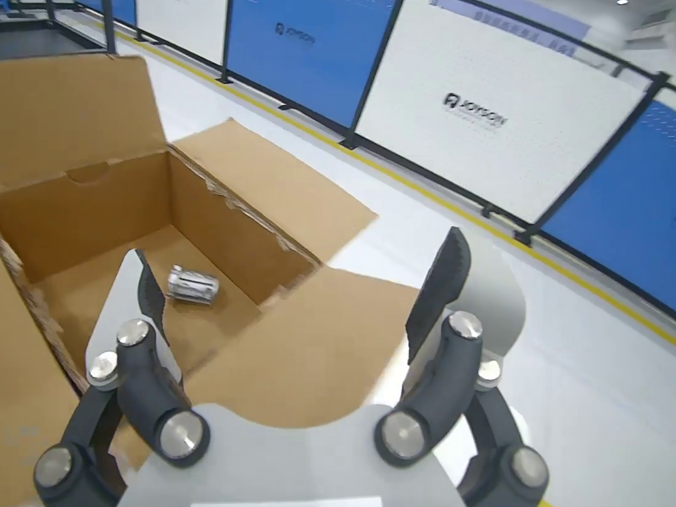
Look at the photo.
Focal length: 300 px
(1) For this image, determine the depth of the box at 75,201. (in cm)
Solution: I'd estimate 37.9 cm.
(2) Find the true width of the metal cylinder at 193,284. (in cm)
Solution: Looks like 4.1 cm.
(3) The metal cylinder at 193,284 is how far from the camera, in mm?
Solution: 399 mm from the camera.
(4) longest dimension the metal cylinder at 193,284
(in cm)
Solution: About 6.8 cm.
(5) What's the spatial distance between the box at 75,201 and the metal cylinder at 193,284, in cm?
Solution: About 18.6 cm apart.
